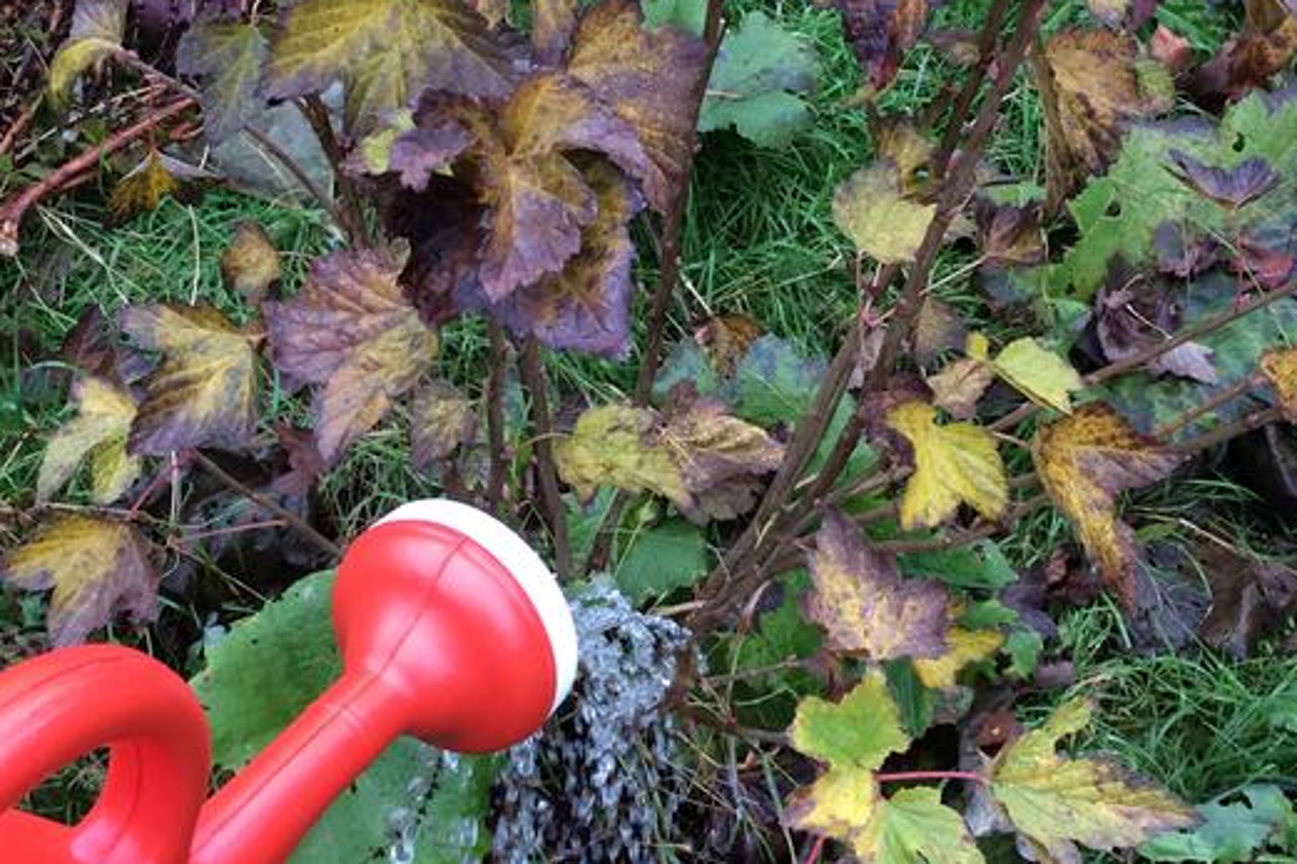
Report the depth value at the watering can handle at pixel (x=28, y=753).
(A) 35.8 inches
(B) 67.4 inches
(A) 35.8 inches
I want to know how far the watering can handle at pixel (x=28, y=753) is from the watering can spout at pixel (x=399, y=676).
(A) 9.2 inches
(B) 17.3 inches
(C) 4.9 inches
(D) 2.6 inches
(A) 9.2 inches
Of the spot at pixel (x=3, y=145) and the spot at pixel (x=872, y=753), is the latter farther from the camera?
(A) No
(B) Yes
(A) No
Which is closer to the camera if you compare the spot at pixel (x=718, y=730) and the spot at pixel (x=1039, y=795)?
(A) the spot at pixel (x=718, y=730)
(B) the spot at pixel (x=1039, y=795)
(B) the spot at pixel (x=1039, y=795)
